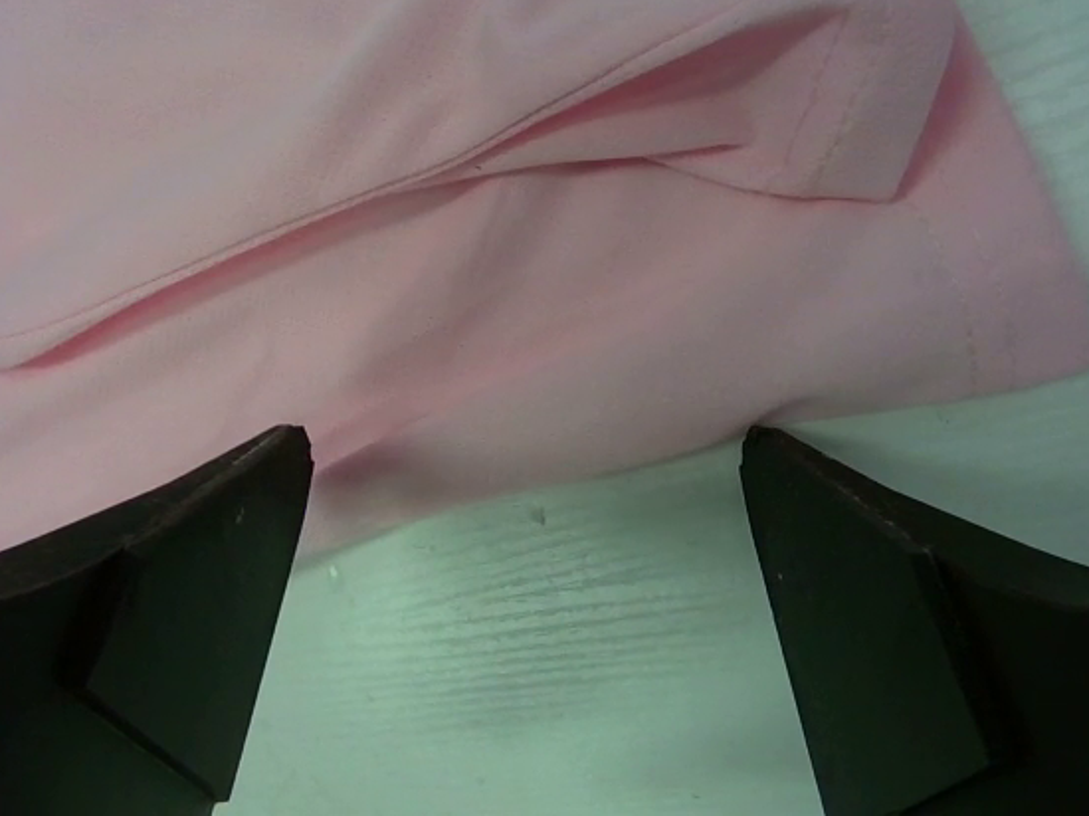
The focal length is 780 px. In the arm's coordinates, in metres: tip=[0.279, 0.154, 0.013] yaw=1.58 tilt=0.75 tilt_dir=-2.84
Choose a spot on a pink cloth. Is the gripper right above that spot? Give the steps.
Pink cloth: at (509, 177)
Going straight down, the gripper lands at: (537, 432)
Error right in the image ≈ -0.005 m
Error up in the image ≈ 0.051 m
Image right, in the arm's axes = (cos(yaw), sin(yaw)) = (cos(1.58), sin(1.58)) = (-0.009, 1.000)
Image up, in the arm's axes = (-sin(yaw), cos(yaw)) = (-1.000, -0.009)
Move = error right * image right + error up * image up = -0.005 * (-0.009, 1.000) + 0.051 * (-1.000, -0.009) = (-0.051, -0.005) m
Target = tip + move = (0.279, 0.154) + (-0.051, -0.005) = (0.228, 0.149) m
Distance to move = sqrt((-0.051)^2 + (-0.005)^2) = 0.051 m
Lined up (within 0.02 m)? 0.051 >= 0.02, so no
